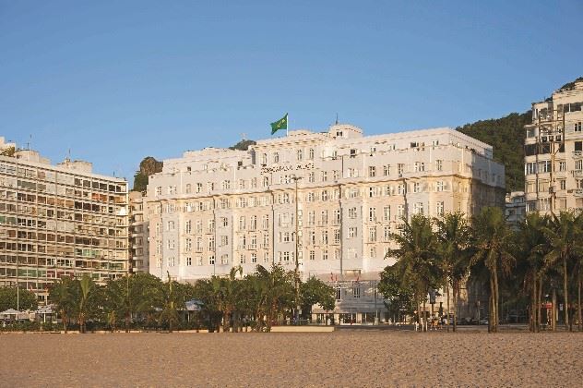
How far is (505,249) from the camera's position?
7831cm

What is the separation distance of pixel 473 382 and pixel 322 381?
4949mm

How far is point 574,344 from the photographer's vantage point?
5259cm

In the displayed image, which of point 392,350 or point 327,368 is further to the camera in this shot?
point 392,350

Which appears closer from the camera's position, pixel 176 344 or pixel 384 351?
pixel 384 351

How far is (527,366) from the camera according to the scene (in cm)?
3841

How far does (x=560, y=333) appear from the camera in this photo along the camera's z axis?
72.8m

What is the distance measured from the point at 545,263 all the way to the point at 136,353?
36.0 metres

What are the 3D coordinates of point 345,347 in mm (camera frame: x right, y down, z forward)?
(2867, 8161, 54375)

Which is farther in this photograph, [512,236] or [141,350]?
[512,236]

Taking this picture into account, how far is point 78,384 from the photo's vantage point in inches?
1357

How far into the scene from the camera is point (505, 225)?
78500mm

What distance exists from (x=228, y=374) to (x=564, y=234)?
44693 millimetres

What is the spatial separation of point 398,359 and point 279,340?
24022 mm

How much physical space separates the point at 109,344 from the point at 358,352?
21.1m

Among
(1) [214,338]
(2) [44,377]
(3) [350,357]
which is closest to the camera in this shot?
(2) [44,377]

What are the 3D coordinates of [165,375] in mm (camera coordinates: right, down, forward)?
(-4652, 6697, 37812)

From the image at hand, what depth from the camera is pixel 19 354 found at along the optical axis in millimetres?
55000

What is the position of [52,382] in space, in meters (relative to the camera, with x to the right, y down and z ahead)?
(-8.27, 6.52, 35.38)

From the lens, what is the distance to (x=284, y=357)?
4712 cm

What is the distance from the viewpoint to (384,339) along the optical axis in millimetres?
64625

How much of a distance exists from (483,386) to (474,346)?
69.9 feet

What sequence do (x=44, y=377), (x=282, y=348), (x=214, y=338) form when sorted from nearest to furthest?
(x=44, y=377), (x=282, y=348), (x=214, y=338)
